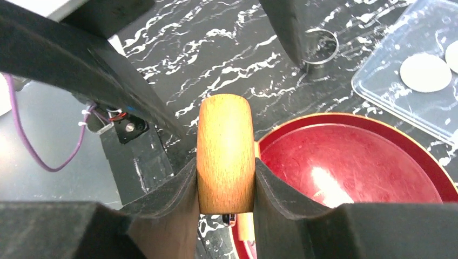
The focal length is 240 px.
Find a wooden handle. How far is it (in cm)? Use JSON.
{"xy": [224, 129], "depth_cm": 11.3}
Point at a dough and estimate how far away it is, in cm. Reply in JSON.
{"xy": [425, 72], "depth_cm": 36.4}
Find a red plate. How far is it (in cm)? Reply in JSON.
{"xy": [339, 155], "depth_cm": 36.2}
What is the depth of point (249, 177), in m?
0.112
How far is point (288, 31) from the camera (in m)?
0.140
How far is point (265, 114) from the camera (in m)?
0.420
